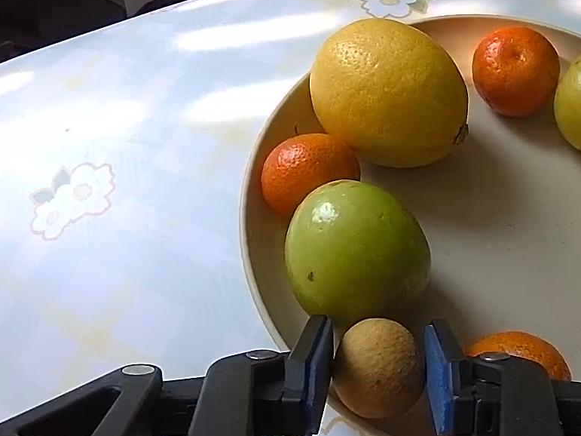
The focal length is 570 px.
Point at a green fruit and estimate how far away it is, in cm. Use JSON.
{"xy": [355, 253], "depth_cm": 16.4}
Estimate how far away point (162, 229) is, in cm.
22.1
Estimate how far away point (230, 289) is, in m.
0.206
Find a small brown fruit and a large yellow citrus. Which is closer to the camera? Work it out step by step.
Small brown fruit: at (379, 366), depth: about 14.0 cm
Large yellow citrus: at (387, 94), depth: about 19.4 cm
Depths: 14.0 < 19.4
Answer: small brown fruit
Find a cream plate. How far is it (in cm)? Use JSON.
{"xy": [534, 231], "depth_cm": 21.5}
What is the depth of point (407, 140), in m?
0.201
